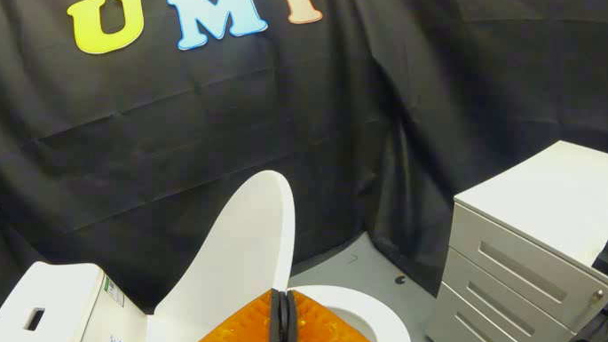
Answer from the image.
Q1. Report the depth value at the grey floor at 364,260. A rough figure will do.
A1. About 1.13 meters.

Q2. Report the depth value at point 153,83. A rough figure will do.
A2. About 0.92 meters.

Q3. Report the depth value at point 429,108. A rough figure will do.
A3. About 1.04 meters.

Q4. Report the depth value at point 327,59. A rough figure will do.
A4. About 1.18 meters.

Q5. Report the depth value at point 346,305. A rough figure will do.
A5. About 0.43 meters.

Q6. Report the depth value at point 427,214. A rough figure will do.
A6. About 1.12 meters.

